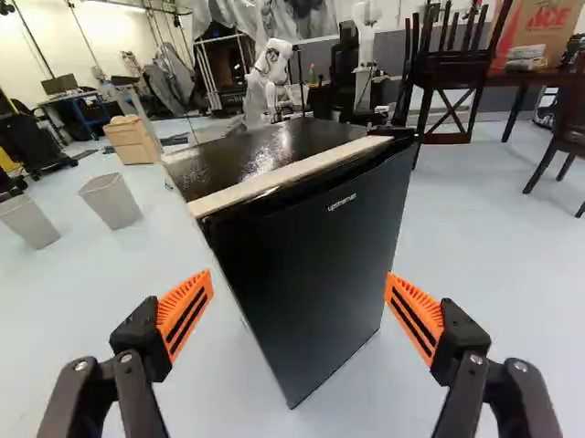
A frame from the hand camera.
**Question:** Which of the surface at [207, 413] and the surface at [339, 310] is at the greater distance from the camera?
**Answer:** surface at [207, 413]

**Question:** From the camera's point of view, how much farther is the surface at [93, 55] than the surface at [381, 370] in inches? Leave out the unit.
**Answer:** 165.9

**Question:** Say the depth of the surface at [441, 364]. Measure in inches. Leave out the unit.
**Answer:** 4.4

**Question:** How far away does the surface at [89, 375] sit from the point where this was shot in inches? Leave out the unit.
**Answer:** 3.7

**Question:** Estimate the distance from the camera to the surface at [253, 207]. Measure in inches. Leave out the unit.
**Answer:** 12.4

**Question:** Next, the distance between the surface at [253, 207] and the surface at [93, 55]. Measure in inches. Leave out the unit.
**Answer:** 315.4

